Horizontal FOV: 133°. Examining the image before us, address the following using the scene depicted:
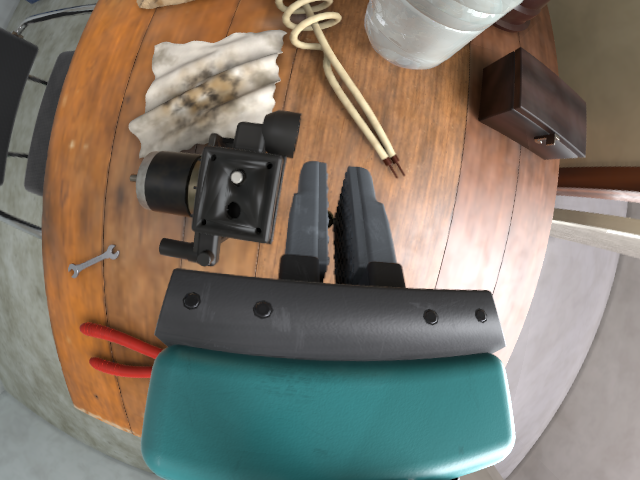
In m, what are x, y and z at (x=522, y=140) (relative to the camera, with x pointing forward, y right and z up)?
(0.257, 0.248, 0.122)

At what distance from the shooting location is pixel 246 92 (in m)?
0.238

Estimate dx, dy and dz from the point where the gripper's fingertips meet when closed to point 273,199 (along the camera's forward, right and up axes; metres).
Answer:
(0.044, -0.035, 0.005)

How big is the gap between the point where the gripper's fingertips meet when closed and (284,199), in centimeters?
13.8

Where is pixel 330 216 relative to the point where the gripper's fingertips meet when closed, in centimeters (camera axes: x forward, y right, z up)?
(0.8, 0.0, -0.9)

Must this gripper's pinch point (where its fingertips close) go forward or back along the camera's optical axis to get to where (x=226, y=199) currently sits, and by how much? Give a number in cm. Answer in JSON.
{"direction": "forward", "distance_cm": 4.1}

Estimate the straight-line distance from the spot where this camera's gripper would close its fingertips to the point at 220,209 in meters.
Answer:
0.081

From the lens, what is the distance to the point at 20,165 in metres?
0.829

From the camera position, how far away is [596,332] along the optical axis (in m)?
1.367

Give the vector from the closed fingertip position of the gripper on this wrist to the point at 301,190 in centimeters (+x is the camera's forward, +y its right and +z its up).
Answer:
(-2.9, -1.2, -0.3)

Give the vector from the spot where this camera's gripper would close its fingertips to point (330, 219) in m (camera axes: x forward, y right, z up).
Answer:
(0.008, 0.000, -0.011)

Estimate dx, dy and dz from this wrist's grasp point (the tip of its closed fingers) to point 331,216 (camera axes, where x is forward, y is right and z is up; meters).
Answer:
(0.008, 0.001, -0.009)

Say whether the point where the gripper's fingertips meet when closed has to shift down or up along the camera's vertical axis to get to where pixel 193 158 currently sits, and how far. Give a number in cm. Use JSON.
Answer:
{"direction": "up", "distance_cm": 4.6}

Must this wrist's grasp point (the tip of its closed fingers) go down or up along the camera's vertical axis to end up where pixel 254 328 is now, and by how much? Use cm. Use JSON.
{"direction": "down", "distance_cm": 4.1}

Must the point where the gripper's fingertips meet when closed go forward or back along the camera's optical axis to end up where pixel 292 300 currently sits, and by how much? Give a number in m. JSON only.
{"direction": "back", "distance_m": 0.065}

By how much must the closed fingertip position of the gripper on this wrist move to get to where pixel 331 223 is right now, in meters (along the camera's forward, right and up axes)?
(0.008, 0.001, -0.013)

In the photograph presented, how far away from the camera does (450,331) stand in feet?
0.212
